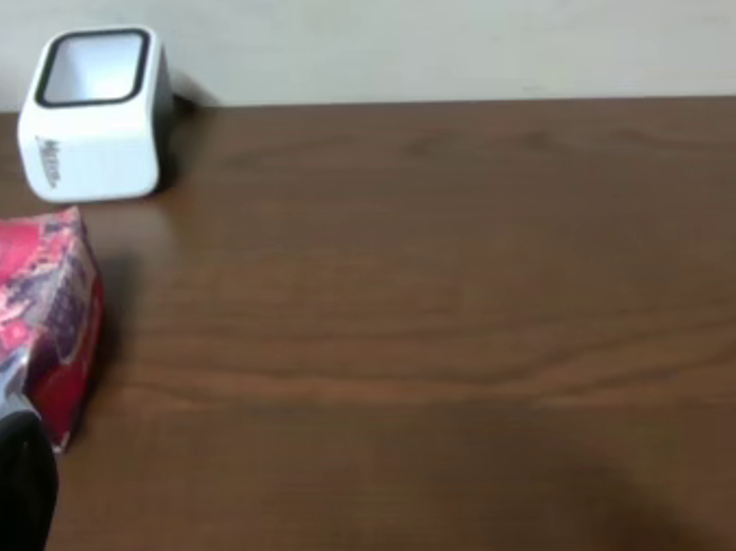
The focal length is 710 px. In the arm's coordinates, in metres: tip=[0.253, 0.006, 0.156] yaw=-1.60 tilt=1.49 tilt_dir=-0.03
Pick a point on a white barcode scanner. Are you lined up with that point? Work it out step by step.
White barcode scanner: pixel (99, 103)
Spot straight below the gripper: below the picture
Gap right in the picture ≈ -0.201 m
Gap up in the picture ≈ 0.375 m
Picture right, in the arm's axes = (cos(yaw), sin(yaw)) = (cos(-1.60), sin(-1.60)) = (-0.029, -1.000)
Picture up, in the arm's axes = (-sin(yaw), cos(yaw)) = (1.000, -0.029)
Move = gap right × picture right + gap up × picture up = -0.201 × (-0.029, -1.000) + 0.375 × (1.000, -0.029) = (0.381, 0.190) m
Goal = tip + move = (0.253, 0.006) + (0.381, 0.190) = (0.634, 0.196) m
Length of the move = √(0.381² + 0.190²) = 0.426 m
Lined up (within 0.02 m)? 0.426 ≥ 0.02, so no
